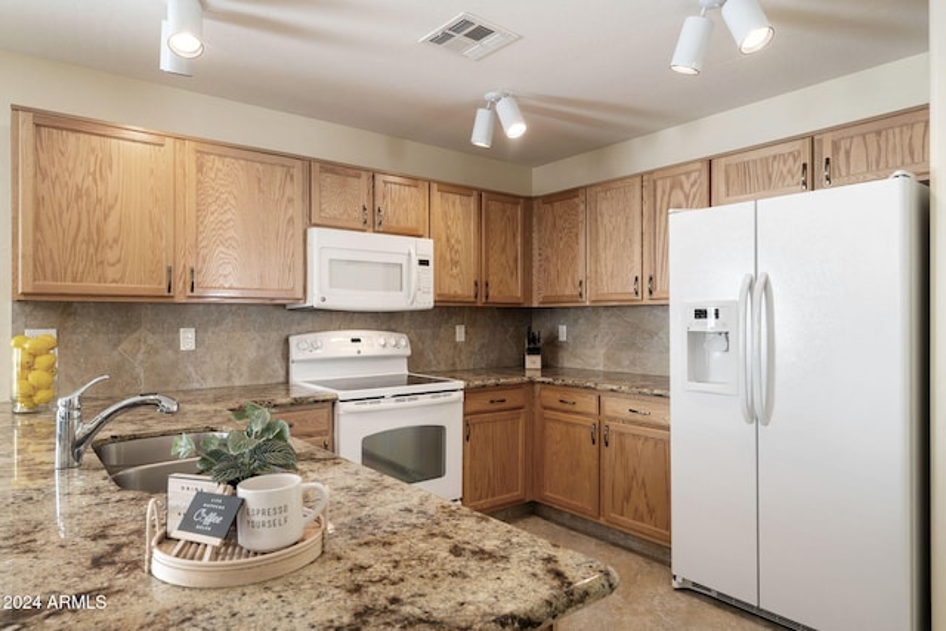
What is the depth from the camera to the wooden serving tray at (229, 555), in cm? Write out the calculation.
Edges: (144, 536), (323, 552)
Actual span across the line of sight ≈ 25.5 cm
Span in pixels = sqrt((323 - 144)^2 + (552 - 536)^2) = 180 px
Focal length ≈ 570 px
Depth = focal length * actual span / span in pixels = 570 * 25.5 / 180 = 80.8 cm
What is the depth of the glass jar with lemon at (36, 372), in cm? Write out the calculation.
Edges: (33, 335), (34, 411)
Actual span across the line of sight ≈ 29.9 cm
Span in pixels = sqrt((34 - 33)^2 + (411 - 335)^2) = 76 px
Depth = focal length * actual span / span in pixels = 570 * 29.9 / 76 = 224.2 cm
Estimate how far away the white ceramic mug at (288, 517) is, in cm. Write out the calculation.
Edges: (236, 494), (329, 494)
Actual span across the line of sight ≈ 13.6 cm
Span in pixels = 329 - 236 = 93 px
Depth = focal length * actual span / span in pixels = 570 * 13.6 / 93 = 83.4 cm
